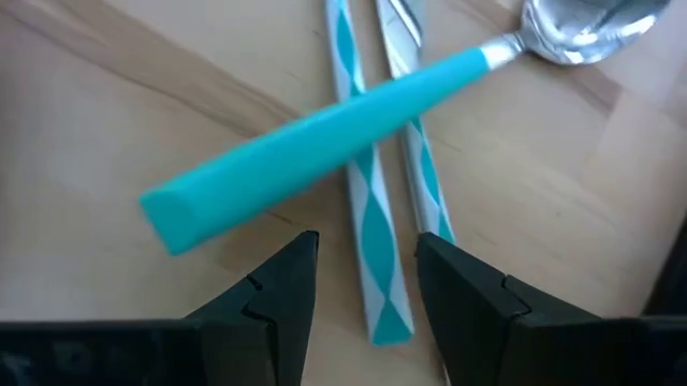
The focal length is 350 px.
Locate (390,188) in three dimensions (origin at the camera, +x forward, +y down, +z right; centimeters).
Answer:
(12.4, -0.2, 1.7)

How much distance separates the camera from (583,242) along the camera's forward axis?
0.13 metres

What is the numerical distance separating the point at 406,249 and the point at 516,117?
0.07 m

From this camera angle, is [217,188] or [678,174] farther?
[678,174]

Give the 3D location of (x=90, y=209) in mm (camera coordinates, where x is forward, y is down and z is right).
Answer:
(111, 5, -81)

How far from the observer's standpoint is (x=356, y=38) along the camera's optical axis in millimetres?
122

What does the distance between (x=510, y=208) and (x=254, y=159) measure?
0.10 meters

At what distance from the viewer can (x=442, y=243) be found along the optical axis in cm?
9.5

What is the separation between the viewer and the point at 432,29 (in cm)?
12.5

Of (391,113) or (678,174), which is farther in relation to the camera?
(678,174)

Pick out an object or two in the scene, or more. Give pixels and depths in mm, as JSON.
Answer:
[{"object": "striped handle", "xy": [364, 201], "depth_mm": 117}, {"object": "teal spoon handle", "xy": [312, 140], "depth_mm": 95}]

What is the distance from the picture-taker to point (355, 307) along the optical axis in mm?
121

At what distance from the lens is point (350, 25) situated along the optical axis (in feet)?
0.39

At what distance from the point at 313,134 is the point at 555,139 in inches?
3.79

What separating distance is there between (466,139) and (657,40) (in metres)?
0.09

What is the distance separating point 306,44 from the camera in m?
0.12

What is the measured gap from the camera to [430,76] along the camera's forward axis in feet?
0.36
